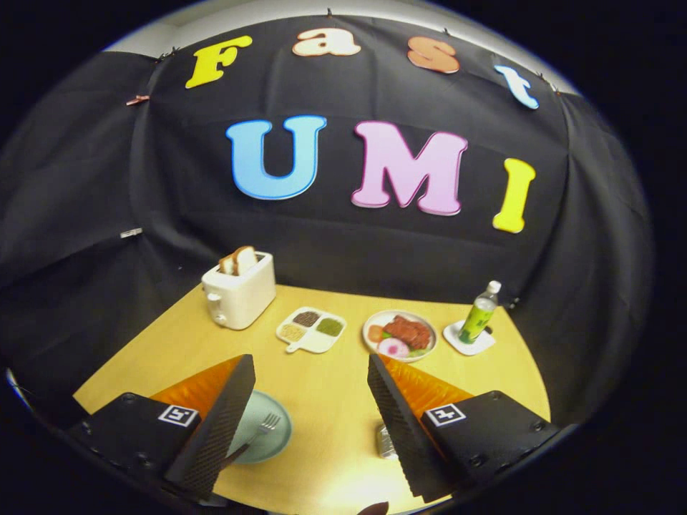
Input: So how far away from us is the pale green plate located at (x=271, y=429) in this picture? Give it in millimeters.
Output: 292 mm.
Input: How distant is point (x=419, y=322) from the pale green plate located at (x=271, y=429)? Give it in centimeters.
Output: 50.3 cm.
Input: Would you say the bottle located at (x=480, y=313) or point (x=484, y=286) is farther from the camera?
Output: Point (x=484, y=286).
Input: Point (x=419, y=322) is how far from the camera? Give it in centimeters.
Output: 63.4 cm.
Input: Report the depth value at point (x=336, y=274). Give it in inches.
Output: 30.7 in.
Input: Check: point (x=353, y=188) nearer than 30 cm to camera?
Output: No.
